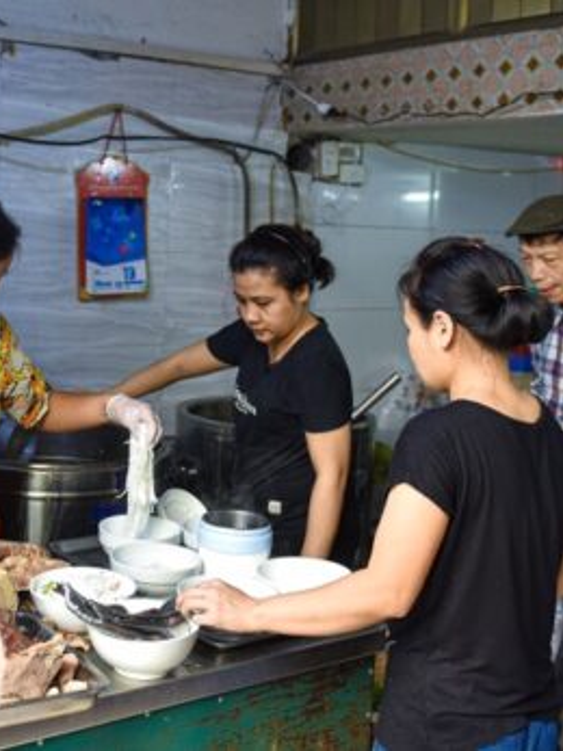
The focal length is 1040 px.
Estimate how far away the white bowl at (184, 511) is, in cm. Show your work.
Edges: (159, 495), (202, 517)
Actual size ≈ 11.7 cm
Size in the image = sqrt((202 - 159)^2 + (517 - 495)^2) = 48 px
Distance from the camera = focal length * actual size / size in the image = 1040 * 11.7 / 48 = 253.5 cm
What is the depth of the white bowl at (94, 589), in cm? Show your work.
Edges: (28, 590), (136, 590)
Actual size ≈ 21.0 cm
Size in the image = 136 - 28 = 108 px
Distance from the camera = focal length * actual size / size in the image = 1040 * 21.0 / 108 = 202.2 cm
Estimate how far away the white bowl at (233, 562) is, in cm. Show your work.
Edges: (198, 554), (268, 558)
Actual size ≈ 14.6 cm
Size in the image = sqrt((268 - 198)^2 + (558 - 554)^2) = 70 px
Distance from the camera = focal length * actual size / size in the image = 1040 * 14.6 / 70 = 216.9 cm
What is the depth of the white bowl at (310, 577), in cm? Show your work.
Edges: (261, 578), (348, 567)
Actual size ≈ 18.6 cm
Size in the image = sqrt((348 - 261)^2 + (578 - 567)^2) = 88 px
Distance from the camera = focal length * actual size / size in the image = 1040 * 18.6 / 88 = 219.8 cm
